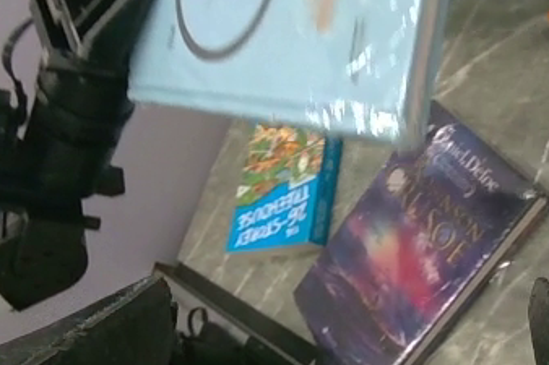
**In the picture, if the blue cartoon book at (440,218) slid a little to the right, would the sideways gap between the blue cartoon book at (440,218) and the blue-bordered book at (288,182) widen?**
yes

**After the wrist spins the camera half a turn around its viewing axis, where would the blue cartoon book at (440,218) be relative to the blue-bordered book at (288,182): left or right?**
left

